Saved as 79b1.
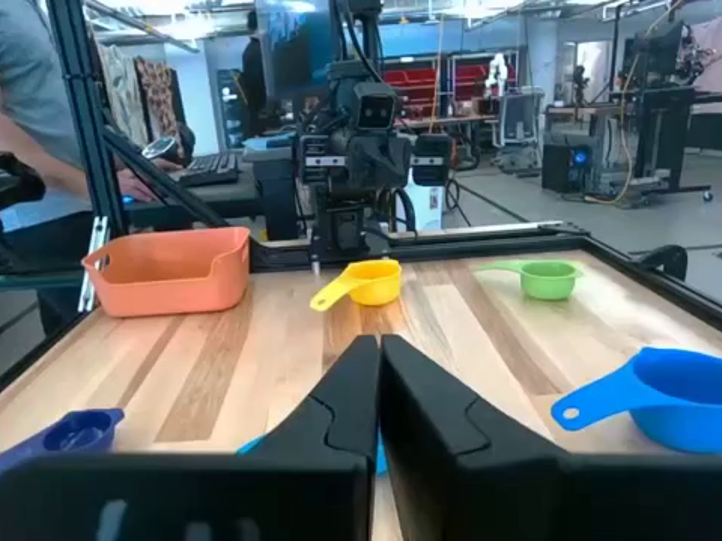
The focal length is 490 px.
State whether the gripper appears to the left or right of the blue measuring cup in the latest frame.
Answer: left
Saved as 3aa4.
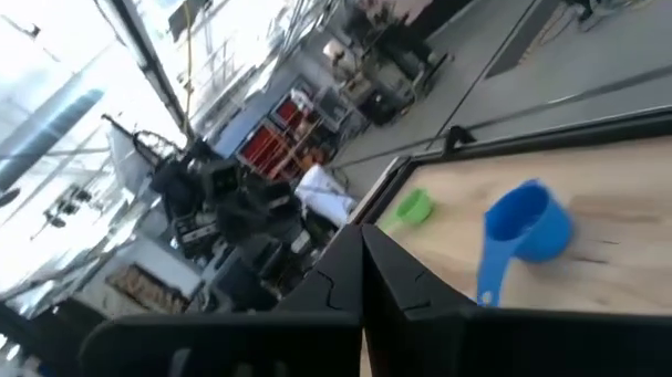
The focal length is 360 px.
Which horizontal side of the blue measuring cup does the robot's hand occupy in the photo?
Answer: left
